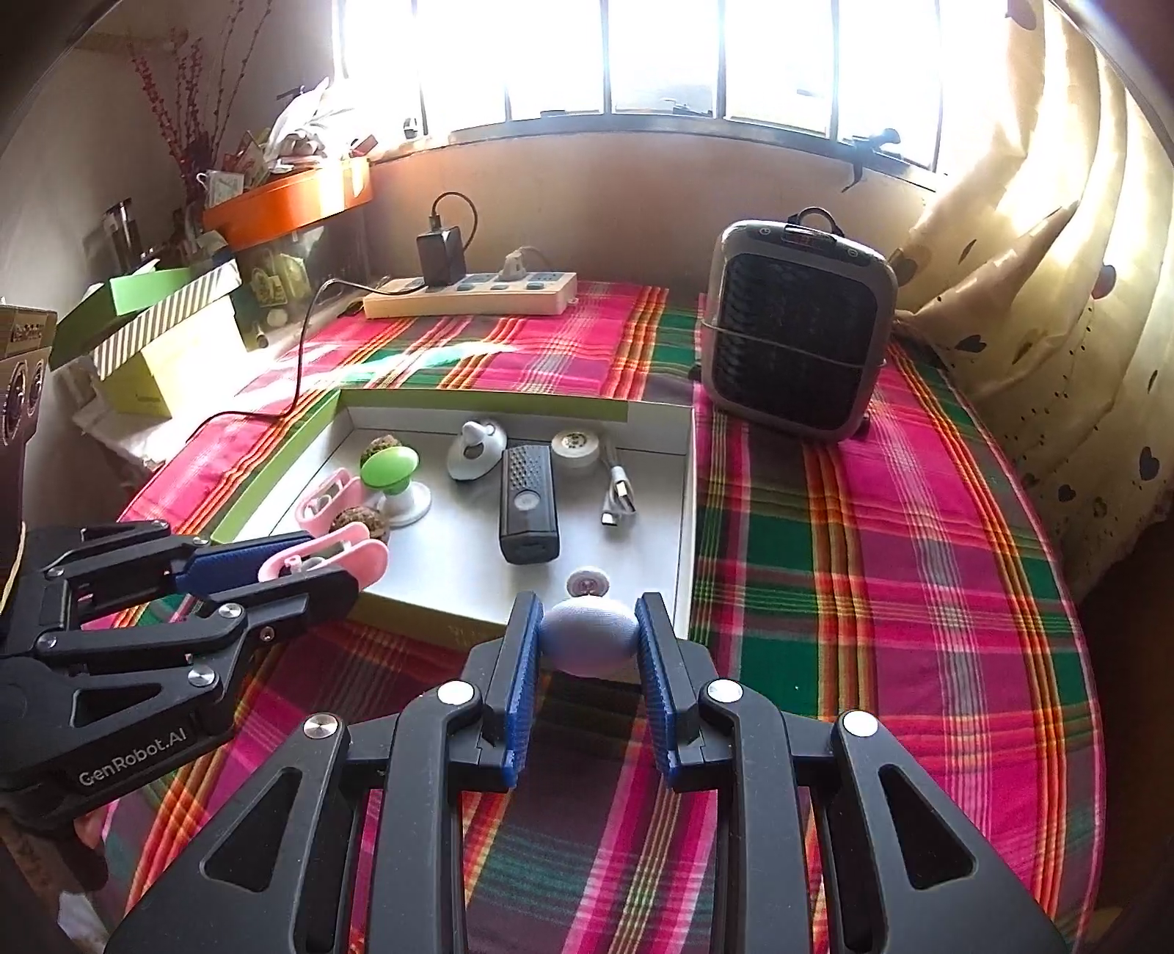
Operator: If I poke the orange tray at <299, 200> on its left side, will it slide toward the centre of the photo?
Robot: yes
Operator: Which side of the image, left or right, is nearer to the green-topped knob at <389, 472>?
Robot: left
